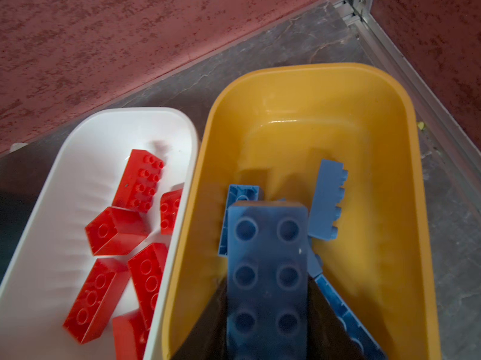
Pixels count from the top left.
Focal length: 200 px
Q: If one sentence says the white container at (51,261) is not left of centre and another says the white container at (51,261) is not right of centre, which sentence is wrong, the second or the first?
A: the first
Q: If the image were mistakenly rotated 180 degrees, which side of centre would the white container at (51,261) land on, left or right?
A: right
